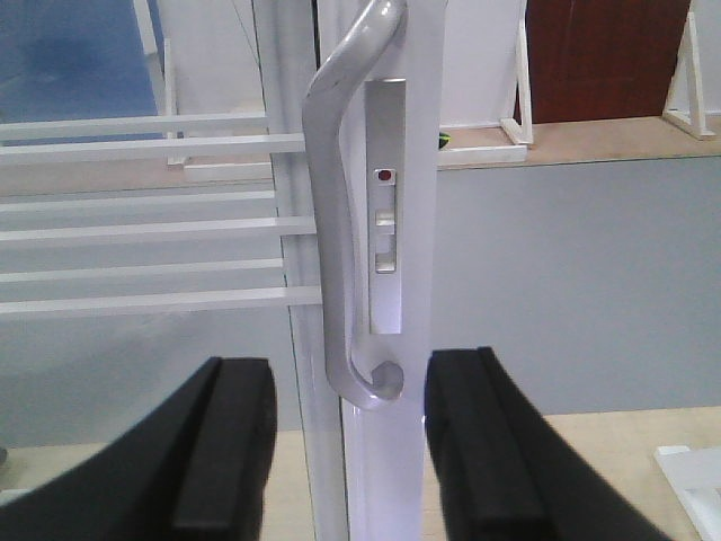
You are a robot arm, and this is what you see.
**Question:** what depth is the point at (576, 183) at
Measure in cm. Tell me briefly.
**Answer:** The point at (576, 183) sits 239.3 cm from the camera.

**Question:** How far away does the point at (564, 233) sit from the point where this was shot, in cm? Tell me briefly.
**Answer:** The point at (564, 233) sits 206.6 cm from the camera.

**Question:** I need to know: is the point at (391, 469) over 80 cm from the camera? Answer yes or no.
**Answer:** no

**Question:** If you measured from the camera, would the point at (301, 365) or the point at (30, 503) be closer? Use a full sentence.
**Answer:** The nearer to the camera, of the point at (301, 365) and the point at (30, 503), is the point at (30, 503).

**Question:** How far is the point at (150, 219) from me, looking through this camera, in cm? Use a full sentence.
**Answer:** From the lens, the point at (150, 219) is about 47.7 cm away.

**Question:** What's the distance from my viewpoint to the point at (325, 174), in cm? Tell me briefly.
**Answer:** The point at (325, 174) sits 35.5 cm from the camera.

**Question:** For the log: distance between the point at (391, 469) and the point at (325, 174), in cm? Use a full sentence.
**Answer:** The distance from the point at (391, 469) to the point at (325, 174) is 36.9 cm.

